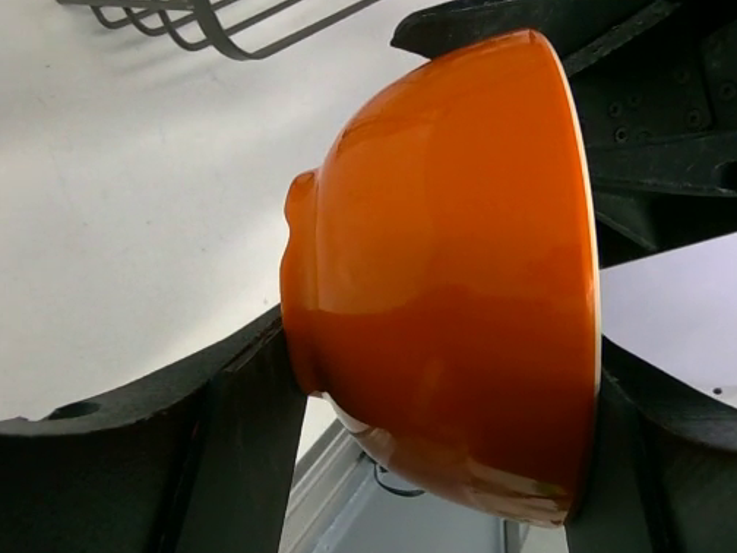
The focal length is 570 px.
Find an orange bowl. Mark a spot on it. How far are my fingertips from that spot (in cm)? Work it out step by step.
Where the fingertips would meet: at (428, 307), depth: about 14.9 cm
Orange bowl: at (442, 294), depth: about 9.4 cm
Ahead = object depth - fingertip depth = 9.4 - 14.9 = -5.5 cm
Right of the fingertips: about 0.4 cm
Down from the fingertips: about -0.9 cm
Total distance = sqrt(ahead^2 + right^2 + down^2) = sqrt((-5.5)^2 + 0.4^2 + (-0.9)^2) = 5.6 cm
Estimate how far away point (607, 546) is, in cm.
8.8
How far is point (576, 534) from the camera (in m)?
0.107
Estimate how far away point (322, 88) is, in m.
0.452
